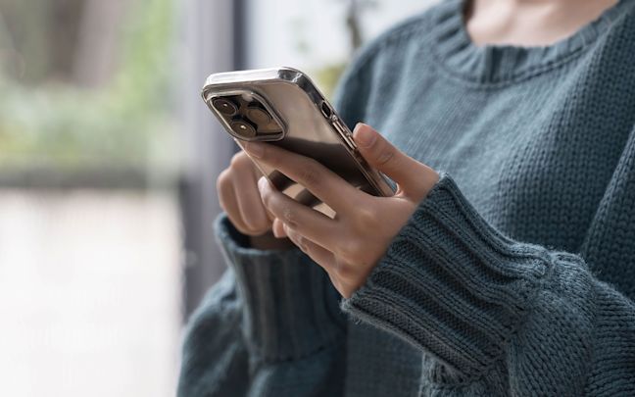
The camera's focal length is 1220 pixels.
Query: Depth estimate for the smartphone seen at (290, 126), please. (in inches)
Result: 28.1 in, roughly.
